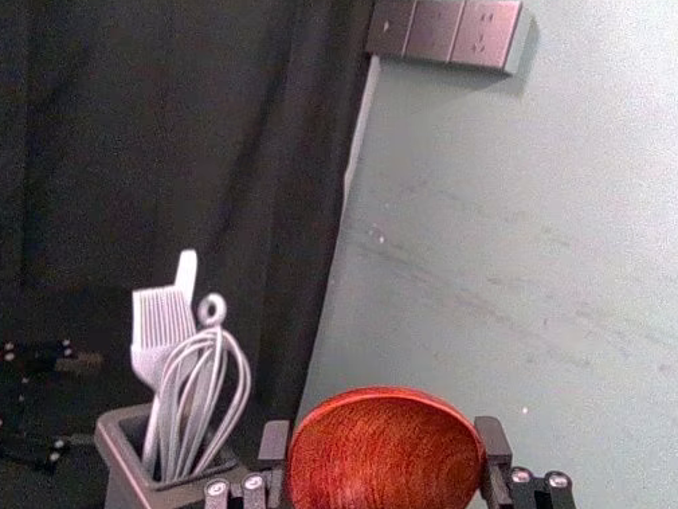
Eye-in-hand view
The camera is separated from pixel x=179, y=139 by 82 cm.
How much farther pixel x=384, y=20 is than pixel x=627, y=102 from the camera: 21 cm.
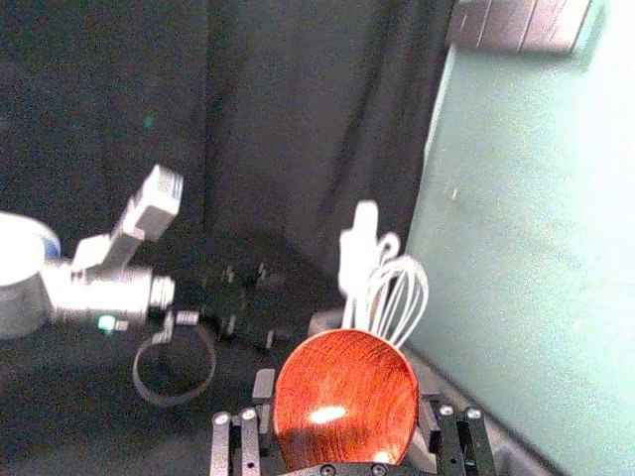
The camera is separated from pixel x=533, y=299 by 75 cm.
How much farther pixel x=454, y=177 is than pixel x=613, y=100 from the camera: 25 cm.
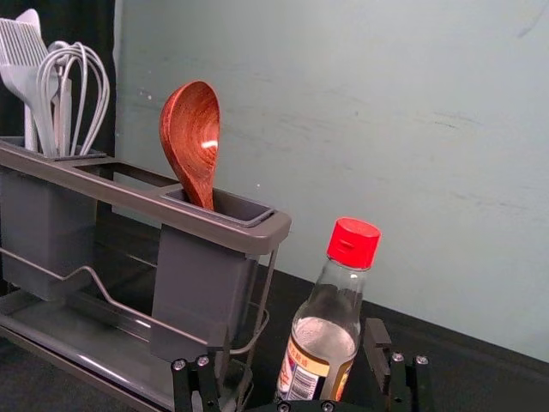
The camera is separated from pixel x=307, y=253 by 81 cm.
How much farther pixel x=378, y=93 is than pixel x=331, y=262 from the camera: 47 cm.
